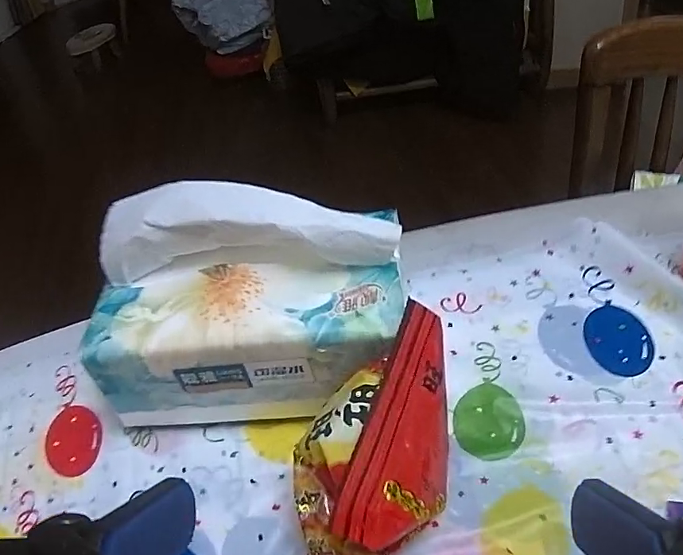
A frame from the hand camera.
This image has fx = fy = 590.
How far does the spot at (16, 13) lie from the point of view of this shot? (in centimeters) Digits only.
365.3

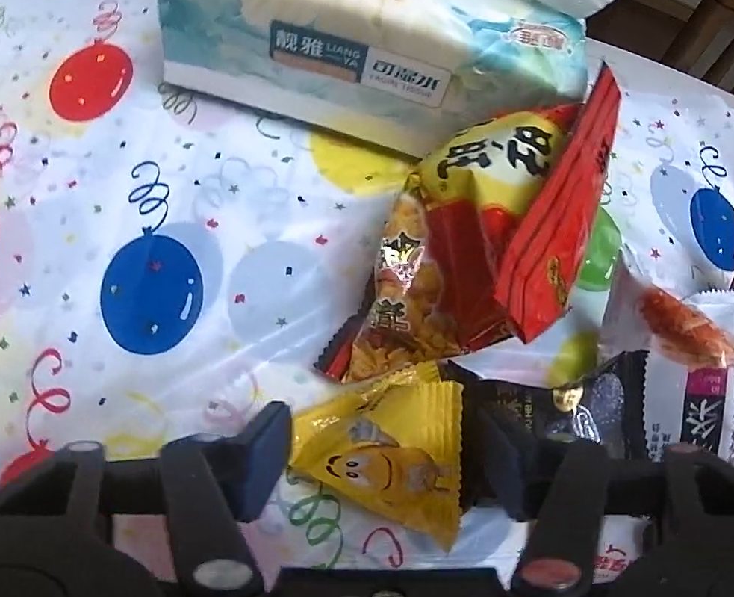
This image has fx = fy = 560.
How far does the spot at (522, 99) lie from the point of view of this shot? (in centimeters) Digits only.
17.8

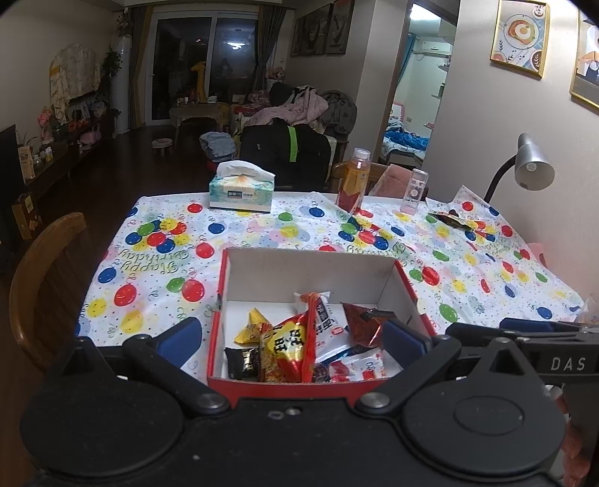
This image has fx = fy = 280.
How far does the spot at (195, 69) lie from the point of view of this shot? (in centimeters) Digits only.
379.4

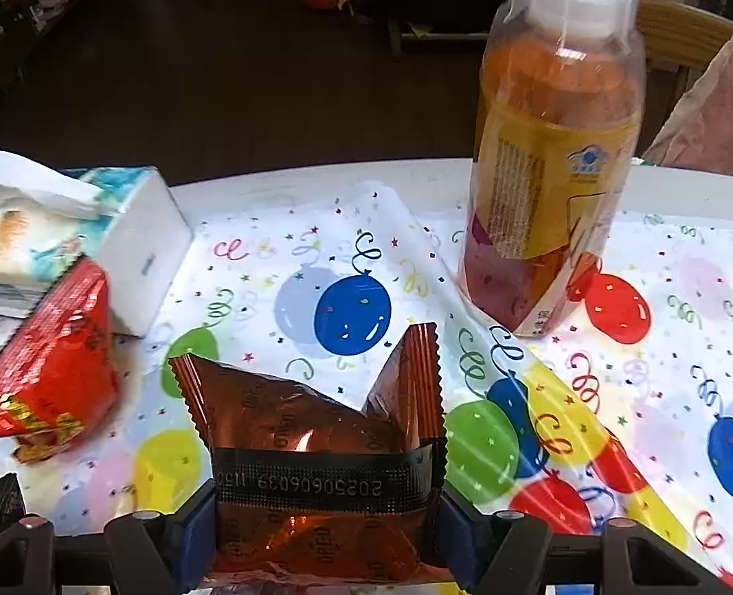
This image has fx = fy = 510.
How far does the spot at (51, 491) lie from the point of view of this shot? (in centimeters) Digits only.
24.6

